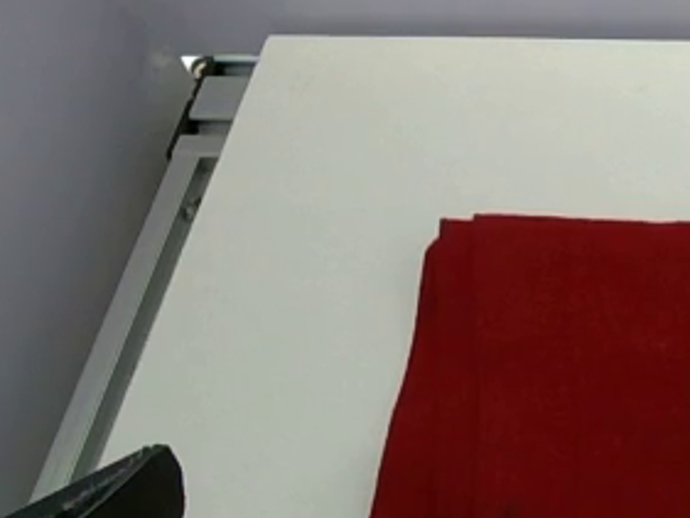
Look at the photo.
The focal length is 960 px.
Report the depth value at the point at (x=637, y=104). About 30.2 cm.
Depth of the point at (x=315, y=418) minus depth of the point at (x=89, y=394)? About -4.6 cm.
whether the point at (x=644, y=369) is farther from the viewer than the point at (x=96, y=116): No.
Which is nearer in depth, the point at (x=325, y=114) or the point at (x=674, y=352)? The point at (x=674, y=352).
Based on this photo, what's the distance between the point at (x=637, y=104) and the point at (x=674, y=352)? About 9.5 cm.
